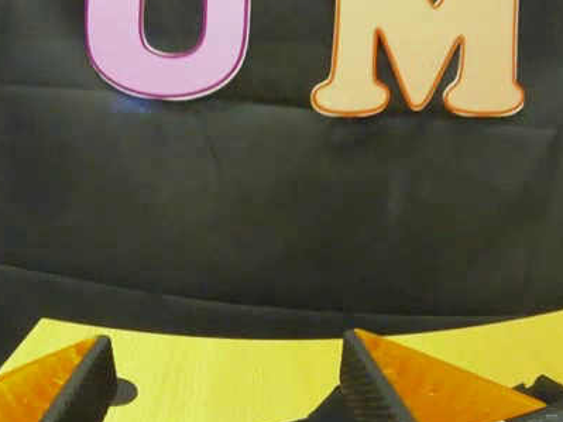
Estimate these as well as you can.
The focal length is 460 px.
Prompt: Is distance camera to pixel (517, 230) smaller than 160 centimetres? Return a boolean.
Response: true

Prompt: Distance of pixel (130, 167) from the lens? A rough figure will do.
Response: 61 centimetres

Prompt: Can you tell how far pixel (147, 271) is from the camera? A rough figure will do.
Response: 66 centimetres

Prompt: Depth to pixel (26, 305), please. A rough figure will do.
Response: 65 centimetres

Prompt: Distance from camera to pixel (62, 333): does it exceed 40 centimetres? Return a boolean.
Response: true

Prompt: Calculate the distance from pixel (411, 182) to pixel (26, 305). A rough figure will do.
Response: 65 centimetres

